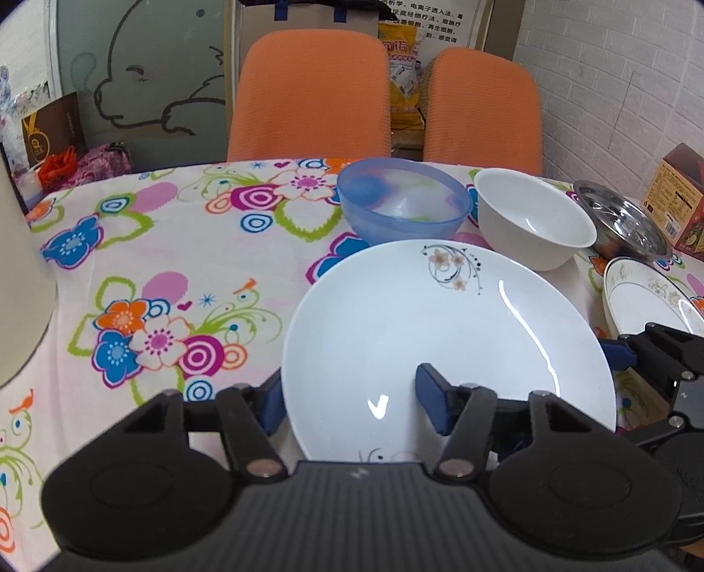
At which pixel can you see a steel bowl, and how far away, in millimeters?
(623, 225), 297 millimeters

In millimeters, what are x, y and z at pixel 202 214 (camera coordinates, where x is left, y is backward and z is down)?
(140, -253, -67)

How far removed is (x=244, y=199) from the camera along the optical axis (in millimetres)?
273

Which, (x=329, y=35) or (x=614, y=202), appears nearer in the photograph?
(x=614, y=202)

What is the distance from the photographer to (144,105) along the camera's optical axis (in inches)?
36.79

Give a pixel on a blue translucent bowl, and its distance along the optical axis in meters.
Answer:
(403, 207), 0.271 meters

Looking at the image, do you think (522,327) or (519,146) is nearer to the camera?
(522,327)

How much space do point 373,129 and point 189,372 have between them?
2.160 ft

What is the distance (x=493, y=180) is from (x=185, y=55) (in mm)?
1252

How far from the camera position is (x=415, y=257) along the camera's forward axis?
0.20 m

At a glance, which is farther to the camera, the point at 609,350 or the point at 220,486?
the point at 609,350

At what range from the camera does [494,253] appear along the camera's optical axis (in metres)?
0.21

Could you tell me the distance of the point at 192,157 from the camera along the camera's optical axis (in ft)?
3.79

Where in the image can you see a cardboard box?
(678, 198)

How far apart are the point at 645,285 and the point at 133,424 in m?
0.38

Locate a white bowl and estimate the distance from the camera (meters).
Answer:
(535, 218), 0.278 meters

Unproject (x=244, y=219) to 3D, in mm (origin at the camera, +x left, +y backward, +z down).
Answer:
(98, -252, -60)

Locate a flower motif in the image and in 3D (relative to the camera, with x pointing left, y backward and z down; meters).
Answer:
(440,259), at (-0.049, -0.207, -0.021)

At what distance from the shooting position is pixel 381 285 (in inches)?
7.50

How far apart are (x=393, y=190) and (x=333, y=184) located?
0.07 meters

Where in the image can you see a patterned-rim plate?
(651, 299)

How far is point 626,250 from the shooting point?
24.4 cm

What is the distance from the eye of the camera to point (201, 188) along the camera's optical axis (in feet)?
0.93
